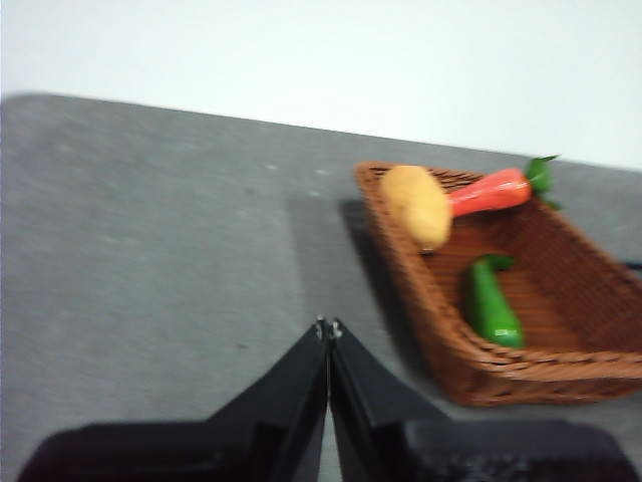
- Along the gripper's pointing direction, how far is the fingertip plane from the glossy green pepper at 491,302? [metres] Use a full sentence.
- For the fingertips to be even with the glossy green pepper at 491,302, the arm must advance 0.175 metres.
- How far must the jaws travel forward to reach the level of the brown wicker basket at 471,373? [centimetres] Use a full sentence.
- Looking down the gripper's axis, the fingertips are behind the brown wicker basket at 471,373 by 10.1 centimetres.
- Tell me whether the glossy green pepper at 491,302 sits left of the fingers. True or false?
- false
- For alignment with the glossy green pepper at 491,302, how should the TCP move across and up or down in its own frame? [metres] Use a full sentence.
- It's 0.116 metres to the right and 0.083 metres down in the gripper's frame.
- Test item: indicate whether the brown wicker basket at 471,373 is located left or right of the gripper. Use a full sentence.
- For alignment with the brown wicker basket at 471,373, the direction of travel is right.
